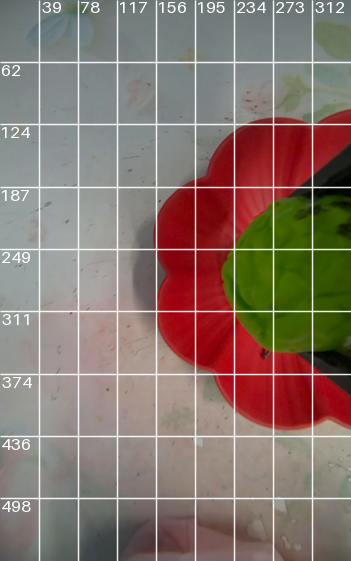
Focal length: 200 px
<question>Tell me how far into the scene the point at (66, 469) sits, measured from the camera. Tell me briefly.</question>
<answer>I'd estimate 227 millimetres.</answer>
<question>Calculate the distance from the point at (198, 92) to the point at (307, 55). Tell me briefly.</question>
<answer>Roughly 112 millimetres.</answer>
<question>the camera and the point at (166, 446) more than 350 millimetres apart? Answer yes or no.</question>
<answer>No.</answer>
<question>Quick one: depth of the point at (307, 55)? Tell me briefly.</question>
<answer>I'd say 209 millimetres.</answer>
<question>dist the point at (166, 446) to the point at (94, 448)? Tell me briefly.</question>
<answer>About 79 millimetres.</answer>
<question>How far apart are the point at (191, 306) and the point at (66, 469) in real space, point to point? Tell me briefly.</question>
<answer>~238 millimetres</answer>
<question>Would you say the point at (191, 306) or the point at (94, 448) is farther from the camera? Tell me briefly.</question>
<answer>Farther: the point at (94, 448)</answer>
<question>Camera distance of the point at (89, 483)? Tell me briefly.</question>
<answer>Somewhere near 223 millimetres.</answer>
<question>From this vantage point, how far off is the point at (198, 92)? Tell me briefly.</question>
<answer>It's roughly 222 millimetres from the lens.</answer>
